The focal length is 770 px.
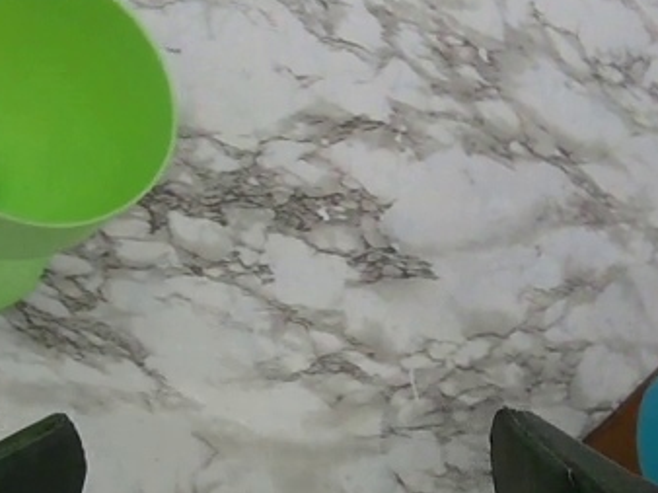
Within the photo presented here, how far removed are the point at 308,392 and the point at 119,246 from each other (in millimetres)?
133

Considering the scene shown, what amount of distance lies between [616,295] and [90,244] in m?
0.41

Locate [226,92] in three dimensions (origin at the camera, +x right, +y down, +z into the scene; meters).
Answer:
(-0.060, -0.088, 0.456)

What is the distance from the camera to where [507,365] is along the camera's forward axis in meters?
0.52

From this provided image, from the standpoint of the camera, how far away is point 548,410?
0.53 meters

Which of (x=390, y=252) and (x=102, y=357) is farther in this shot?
(x=390, y=252)

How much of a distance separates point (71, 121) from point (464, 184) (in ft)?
1.05

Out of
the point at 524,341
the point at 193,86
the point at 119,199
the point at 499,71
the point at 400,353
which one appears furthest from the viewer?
the point at 499,71

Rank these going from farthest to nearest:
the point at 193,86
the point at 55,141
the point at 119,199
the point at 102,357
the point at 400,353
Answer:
1. the point at 400,353
2. the point at 193,86
3. the point at 102,357
4. the point at 55,141
5. the point at 119,199

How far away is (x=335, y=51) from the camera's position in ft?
1.67

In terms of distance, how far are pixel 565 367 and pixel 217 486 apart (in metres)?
0.28

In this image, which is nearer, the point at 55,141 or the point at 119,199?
the point at 119,199

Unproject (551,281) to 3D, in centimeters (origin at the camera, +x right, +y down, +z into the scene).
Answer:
(16.4, 2.7, 56.5)

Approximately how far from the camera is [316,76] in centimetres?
49.5

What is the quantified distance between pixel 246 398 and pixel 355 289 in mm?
101

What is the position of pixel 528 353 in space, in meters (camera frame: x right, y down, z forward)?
(0.141, 0.076, 0.534)

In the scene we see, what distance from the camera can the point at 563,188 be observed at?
598 mm

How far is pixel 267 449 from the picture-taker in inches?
16.14

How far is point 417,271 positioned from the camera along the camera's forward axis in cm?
49.9

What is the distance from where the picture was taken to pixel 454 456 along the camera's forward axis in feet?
1.57

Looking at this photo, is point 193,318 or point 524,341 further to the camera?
point 524,341

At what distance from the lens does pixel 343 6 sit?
20.57 inches

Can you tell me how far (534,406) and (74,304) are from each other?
0.32 metres
